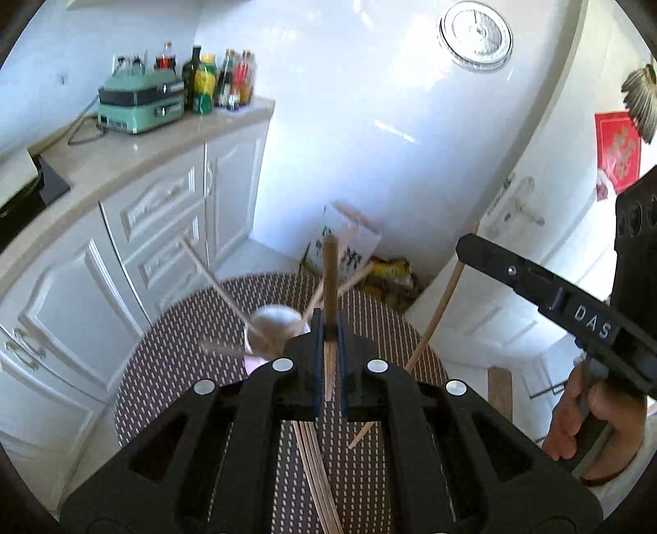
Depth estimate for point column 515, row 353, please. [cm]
111.0
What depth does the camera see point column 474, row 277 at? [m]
0.850
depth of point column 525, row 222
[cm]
62.6
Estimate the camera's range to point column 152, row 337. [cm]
30.7
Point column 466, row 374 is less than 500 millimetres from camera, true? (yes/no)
No
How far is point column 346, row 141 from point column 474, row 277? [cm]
73.2
